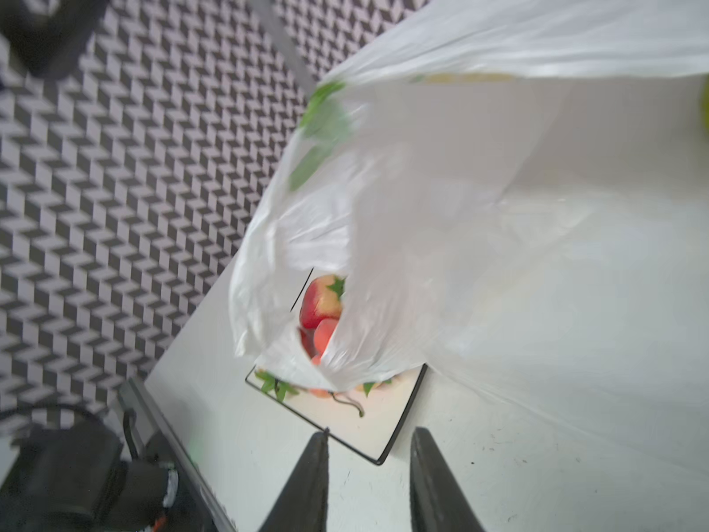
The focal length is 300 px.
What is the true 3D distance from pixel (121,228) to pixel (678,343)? Approximately 71.7 cm.
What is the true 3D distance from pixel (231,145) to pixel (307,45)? Approximately 26.5 cm.
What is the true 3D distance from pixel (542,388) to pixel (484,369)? Approximately 4.0 cm.
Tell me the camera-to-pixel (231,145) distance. Approximately 66.3 cm.
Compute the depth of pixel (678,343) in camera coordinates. Approximately 19.4 cm.
